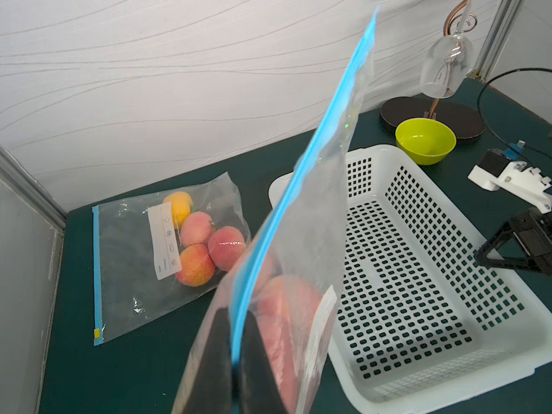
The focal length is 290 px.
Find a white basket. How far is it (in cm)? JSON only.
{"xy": [410, 401], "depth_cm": 31.2}
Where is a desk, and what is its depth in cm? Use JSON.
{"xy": [120, 385], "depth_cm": 46.0}
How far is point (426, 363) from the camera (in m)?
0.408
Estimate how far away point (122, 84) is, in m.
0.562
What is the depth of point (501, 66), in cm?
77.7
